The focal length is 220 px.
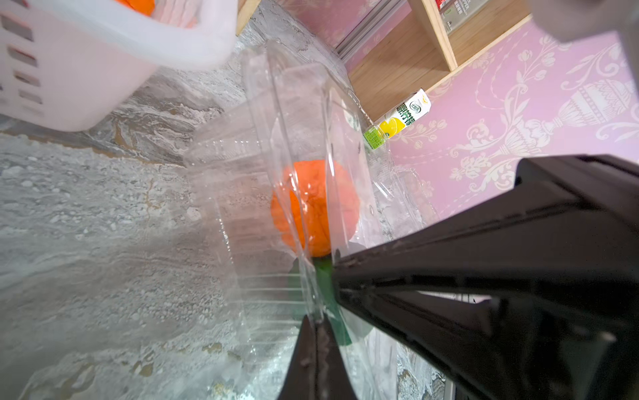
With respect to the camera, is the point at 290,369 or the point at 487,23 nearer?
the point at 290,369

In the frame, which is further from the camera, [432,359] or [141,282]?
[141,282]

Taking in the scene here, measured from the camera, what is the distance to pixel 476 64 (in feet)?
1.857

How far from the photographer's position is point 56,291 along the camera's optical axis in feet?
0.332

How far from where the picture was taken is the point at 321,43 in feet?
1.951

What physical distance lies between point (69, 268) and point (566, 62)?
2.689 feet

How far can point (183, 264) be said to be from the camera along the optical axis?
0.143 metres

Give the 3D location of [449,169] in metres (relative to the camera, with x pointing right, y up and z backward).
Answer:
(0.370, 0.069, -0.628)

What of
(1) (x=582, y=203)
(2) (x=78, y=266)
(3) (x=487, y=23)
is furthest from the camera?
(3) (x=487, y=23)

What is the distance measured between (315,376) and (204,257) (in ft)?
0.390

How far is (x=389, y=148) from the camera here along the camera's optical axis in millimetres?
704

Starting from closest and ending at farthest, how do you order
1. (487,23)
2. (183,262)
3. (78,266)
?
(78,266), (183,262), (487,23)

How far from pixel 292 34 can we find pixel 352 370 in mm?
530

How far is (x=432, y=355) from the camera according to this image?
0.082 meters

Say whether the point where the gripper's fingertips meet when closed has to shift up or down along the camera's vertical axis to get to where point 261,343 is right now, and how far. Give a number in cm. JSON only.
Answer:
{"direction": "down", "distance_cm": 4.6}

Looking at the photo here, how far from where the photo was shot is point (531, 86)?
518 mm

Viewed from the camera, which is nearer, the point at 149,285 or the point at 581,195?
the point at 581,195

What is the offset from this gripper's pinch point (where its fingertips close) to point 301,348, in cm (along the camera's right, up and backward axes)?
(-0.5, 0.4, 2.2)

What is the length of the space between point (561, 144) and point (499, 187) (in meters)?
0.141

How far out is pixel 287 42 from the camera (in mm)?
428

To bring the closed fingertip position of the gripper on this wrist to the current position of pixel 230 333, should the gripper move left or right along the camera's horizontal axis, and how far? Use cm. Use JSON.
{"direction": "left", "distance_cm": 5.7}

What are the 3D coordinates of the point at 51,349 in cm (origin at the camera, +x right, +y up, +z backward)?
(-11.2, -6.0, -9.4)

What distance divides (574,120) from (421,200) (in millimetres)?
353

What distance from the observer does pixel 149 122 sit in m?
0.165

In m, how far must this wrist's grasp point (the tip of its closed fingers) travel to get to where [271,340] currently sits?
0.089

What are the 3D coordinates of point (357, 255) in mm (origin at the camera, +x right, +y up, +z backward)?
(17, -22, -91)

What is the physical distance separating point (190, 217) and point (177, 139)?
61 mm
